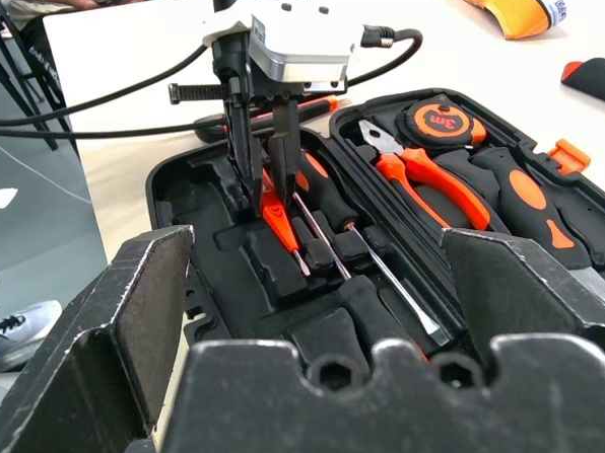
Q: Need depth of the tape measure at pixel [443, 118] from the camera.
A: 33.3 cm
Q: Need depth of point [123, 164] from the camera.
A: 33.0 cm
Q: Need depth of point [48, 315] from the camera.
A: 97.3 cm
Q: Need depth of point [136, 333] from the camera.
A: 6.3 cm
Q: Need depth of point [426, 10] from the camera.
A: 56.1 cm
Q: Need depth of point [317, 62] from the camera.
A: 18.1 cm
